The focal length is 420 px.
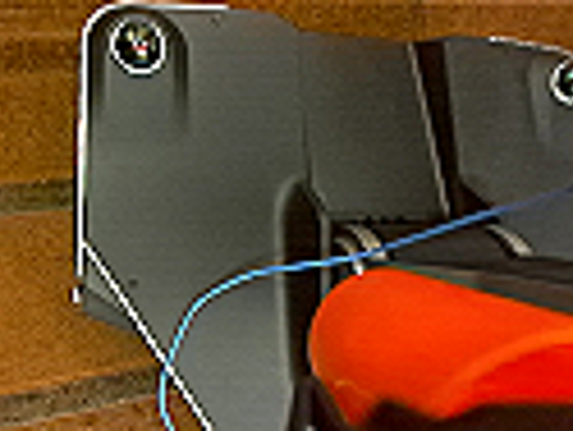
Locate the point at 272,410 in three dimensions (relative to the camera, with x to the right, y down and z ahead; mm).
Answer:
(-14, 185, 395)

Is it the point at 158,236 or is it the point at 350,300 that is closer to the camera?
the point at 350,300

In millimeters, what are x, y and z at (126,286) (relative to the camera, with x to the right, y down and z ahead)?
(-148, 66, 374)

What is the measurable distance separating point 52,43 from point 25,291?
1.292 ft

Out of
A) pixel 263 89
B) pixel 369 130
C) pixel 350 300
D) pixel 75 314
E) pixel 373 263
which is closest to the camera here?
pixel 350 300

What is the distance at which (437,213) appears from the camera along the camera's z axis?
1.716 feet

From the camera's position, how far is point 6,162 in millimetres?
612

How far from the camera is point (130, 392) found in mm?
666

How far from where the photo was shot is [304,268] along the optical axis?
1.366ft

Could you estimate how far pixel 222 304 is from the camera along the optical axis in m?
0.396

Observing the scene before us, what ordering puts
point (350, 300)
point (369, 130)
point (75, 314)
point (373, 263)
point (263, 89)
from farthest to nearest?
point (75, 314), point (369, 130), point (263, 89), point (373, 263), point (350, 300)

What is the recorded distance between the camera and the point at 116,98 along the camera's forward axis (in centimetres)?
39.8

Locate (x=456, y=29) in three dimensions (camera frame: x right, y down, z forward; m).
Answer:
(0.334, -0.369, 0.857)

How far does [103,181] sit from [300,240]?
202mm

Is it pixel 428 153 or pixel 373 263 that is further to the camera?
pixel 428 153

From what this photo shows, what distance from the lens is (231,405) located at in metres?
0.385

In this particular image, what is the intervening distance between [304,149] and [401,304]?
0.994 feet

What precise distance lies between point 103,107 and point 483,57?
462mm

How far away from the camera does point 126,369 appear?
664 millimetres

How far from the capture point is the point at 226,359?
390 millimetres

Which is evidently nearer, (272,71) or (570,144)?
(272,71)

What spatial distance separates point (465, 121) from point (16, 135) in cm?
64.2

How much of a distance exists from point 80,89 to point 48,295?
391 millimetres
